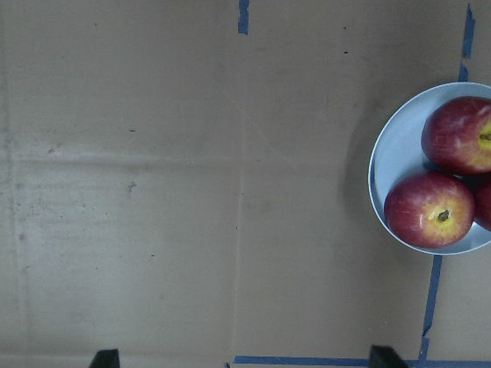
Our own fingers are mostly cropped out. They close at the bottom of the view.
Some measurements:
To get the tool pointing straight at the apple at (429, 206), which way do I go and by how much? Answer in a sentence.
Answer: Lining the jaws up with the apple at (429, 206) requires a translation of 196 mm to the right and 41 mm up.
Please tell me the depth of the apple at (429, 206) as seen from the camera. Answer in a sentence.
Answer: The apple at (429, 206) is at a depth of 388 mm.
